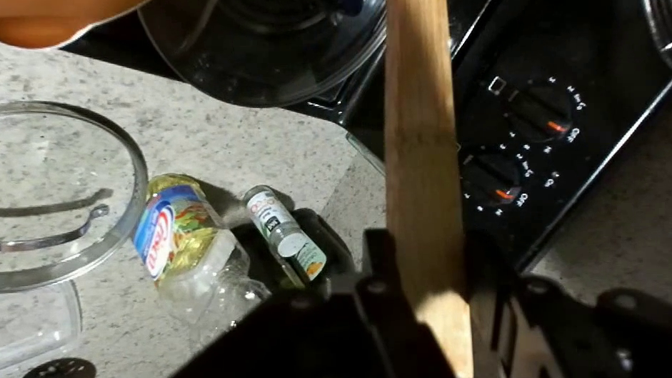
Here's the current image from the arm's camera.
Pixel [318, 18] is at a depth of 54.2 cm.
Of pixel [206, 177] and pixel [66, 70], the one in front from the camera's view is pixel [66, 70].
Looking at pixel [141, 232] and pixel [423, 243], what sits nearer the lens is pixel [423, 243].
